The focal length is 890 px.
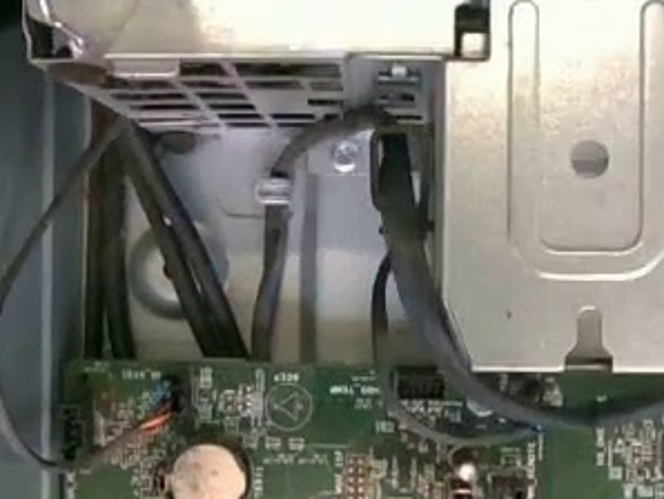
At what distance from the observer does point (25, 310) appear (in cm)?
21.5

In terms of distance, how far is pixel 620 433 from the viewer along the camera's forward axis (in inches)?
8.96

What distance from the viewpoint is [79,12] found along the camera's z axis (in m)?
0.102

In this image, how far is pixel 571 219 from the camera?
0.485 ft

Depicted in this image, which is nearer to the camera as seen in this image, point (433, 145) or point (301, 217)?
point (433, 145)

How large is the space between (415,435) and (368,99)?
3.61 inches

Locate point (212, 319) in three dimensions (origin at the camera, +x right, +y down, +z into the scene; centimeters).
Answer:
(-3.3, 1.9, 24.4)

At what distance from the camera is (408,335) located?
0.785 ft

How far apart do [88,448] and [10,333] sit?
4.5 cm

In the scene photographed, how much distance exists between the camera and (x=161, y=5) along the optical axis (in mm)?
153

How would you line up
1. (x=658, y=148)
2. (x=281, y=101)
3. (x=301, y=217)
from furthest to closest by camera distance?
(x=301, y=217) > (x=281, y=101) > (x=658, y=148)

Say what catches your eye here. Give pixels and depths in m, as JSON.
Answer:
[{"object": "silver drive cage", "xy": [591, 114], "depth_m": 0.148}]

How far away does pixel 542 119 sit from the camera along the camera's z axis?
148 millimetres

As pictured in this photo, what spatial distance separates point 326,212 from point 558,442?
87 mm

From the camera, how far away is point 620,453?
227mm

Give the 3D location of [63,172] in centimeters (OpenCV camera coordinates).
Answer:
(-6.9, -2.0, 22.7)

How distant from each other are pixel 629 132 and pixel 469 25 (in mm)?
33

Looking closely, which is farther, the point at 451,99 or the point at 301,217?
the point at 301,217
